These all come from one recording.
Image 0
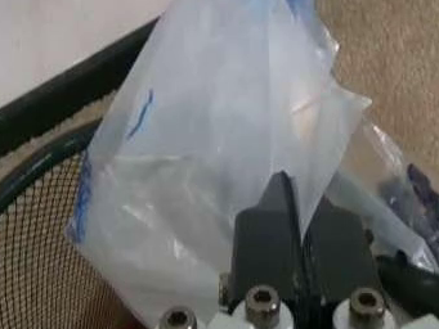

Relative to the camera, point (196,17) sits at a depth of 175 mm.
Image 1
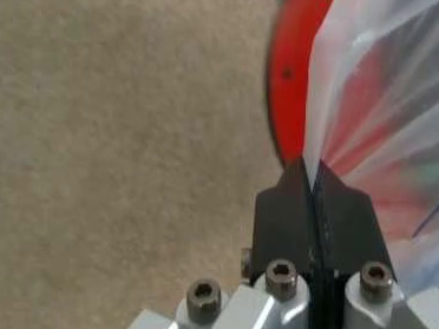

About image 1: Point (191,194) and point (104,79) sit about 124 mm from each other.
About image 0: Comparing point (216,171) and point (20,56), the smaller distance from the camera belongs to point (216,171).
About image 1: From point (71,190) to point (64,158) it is 24 mm.
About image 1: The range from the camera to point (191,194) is 411 mm.
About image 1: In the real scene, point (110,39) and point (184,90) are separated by 84 mm, point to point.
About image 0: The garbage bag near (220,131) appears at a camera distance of 155 mm.
